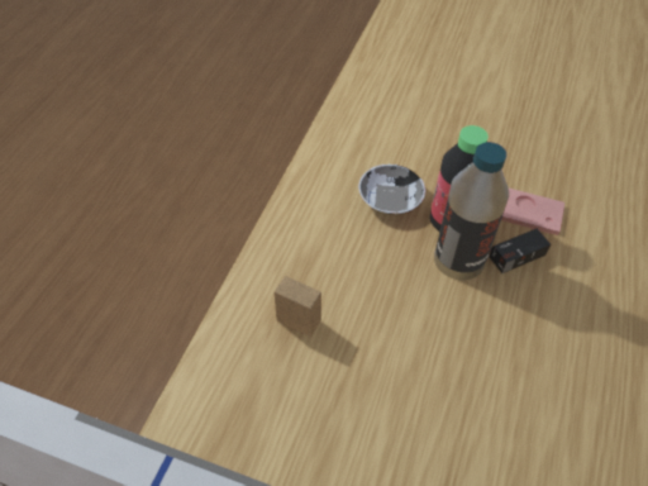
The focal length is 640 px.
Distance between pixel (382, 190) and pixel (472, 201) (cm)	19.1
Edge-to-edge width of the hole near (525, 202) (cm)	2.5
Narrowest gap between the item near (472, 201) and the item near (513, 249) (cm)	0.5
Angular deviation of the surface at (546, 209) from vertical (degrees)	90
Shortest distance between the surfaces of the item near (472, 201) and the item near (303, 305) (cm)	15.4
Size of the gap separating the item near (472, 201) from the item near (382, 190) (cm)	4.9
